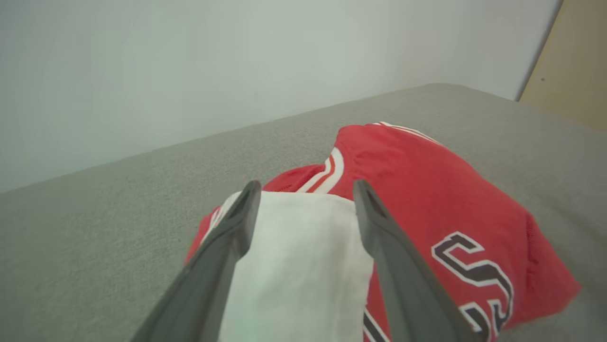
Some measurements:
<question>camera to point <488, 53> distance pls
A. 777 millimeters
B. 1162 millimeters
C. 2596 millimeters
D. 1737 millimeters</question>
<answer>A</answer>
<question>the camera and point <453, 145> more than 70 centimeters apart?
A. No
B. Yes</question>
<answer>A</answer>
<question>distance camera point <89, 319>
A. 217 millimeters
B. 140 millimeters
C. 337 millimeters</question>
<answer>B</answer>
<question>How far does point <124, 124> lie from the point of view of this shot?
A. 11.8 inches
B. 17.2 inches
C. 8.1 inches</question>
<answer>B</answer>
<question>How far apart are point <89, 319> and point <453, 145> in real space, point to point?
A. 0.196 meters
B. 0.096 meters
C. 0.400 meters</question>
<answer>C</answer>
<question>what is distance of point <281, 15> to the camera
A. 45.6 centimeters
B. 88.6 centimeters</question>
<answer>A</answer>
